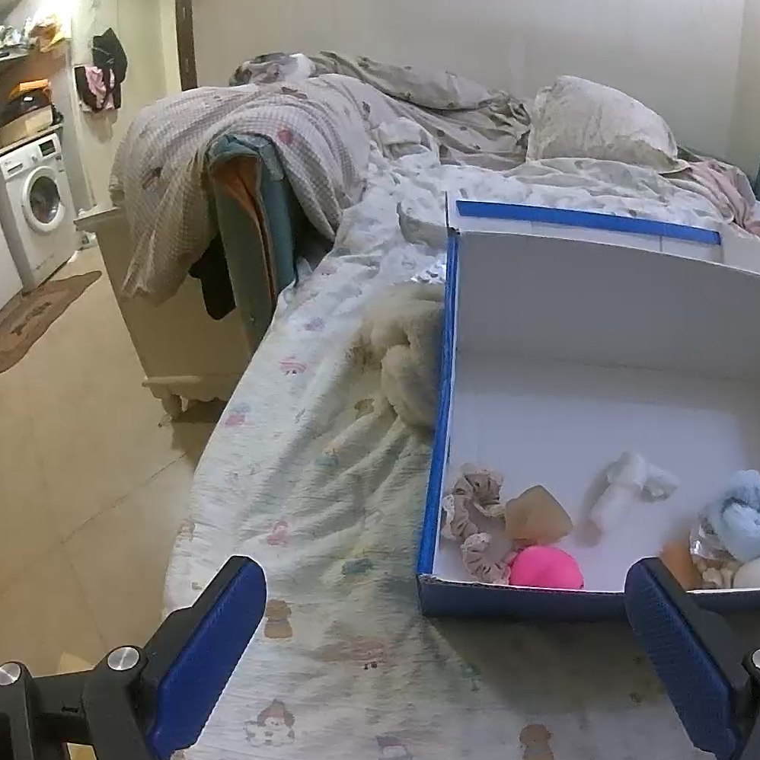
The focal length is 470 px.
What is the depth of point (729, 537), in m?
0.262
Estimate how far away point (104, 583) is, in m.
0.749
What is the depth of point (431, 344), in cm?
36.8
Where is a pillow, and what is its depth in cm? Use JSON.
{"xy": [595, 119], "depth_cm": 100.8}
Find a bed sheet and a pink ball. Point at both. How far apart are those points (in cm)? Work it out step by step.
Bed sheet: pixel (329, 488), depth ≈ 34.3 cm
Pink ball: pixel (546, 568), depth ≈ 27.3 cm
Gap across the image ≈ 15.4 cm
Depth gap = 34.3 − 27.3 = 7.0 cm
Distance = √(gap across the image² + depth gap²) = √(15.4² + 7.0²) = 16.9 cm
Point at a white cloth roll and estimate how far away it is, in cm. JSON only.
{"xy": [622, 488], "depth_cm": 33.0}
